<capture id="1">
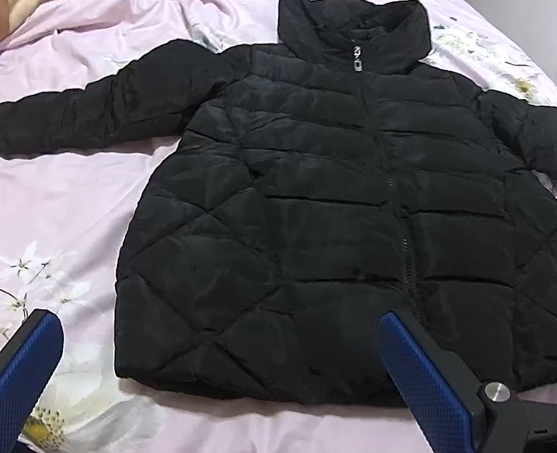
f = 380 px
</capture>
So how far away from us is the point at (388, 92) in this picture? 52.5 centimetres
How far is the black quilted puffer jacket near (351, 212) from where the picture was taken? 35.3 centimetres
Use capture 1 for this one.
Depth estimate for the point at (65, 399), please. 23.1 centimetres
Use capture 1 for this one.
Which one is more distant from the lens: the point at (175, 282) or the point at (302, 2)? The point at (302, 2)
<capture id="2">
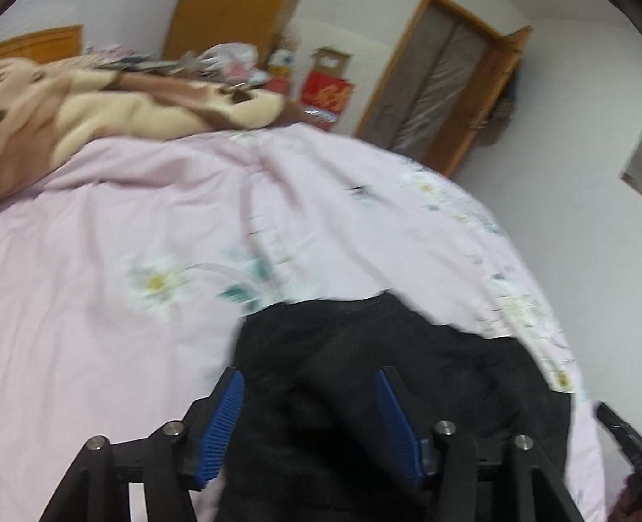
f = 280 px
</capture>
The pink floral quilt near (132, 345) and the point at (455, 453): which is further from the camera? The pink floral quilt near (132, 345)
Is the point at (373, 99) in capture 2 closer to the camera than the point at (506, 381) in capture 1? No
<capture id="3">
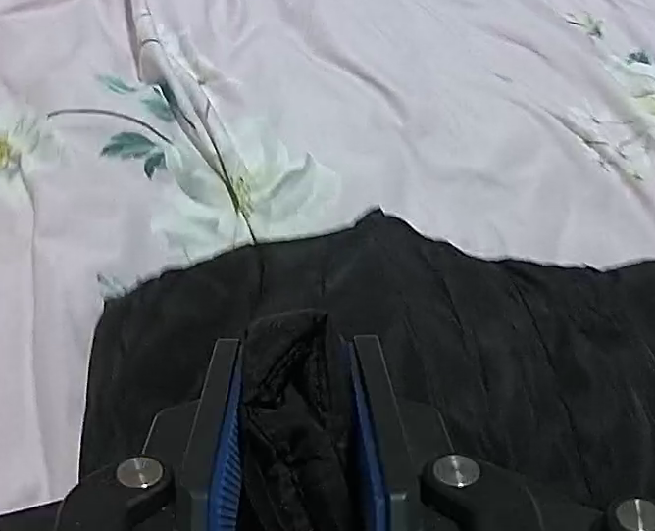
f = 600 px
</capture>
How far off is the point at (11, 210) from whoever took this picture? 35.1 centimetres
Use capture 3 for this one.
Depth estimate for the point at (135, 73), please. 44.1 centimetres
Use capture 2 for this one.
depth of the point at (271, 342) 22.8 centimetres
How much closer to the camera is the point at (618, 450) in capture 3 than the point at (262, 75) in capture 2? 132.2 centimetres
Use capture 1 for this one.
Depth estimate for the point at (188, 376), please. 24.1 centimetres
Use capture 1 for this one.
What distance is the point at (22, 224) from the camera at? 34.3 centimetres
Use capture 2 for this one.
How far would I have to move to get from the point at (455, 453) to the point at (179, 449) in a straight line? 7.7 centimetres
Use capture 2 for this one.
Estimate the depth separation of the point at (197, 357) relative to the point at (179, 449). 17.8 centimetres
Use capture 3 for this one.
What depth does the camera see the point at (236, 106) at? 44.9 centimetres
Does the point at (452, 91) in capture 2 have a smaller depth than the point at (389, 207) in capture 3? No
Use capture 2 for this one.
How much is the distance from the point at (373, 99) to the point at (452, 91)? 92.3 centimetres
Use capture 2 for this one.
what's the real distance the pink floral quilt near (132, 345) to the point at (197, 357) 7.2 centimetres
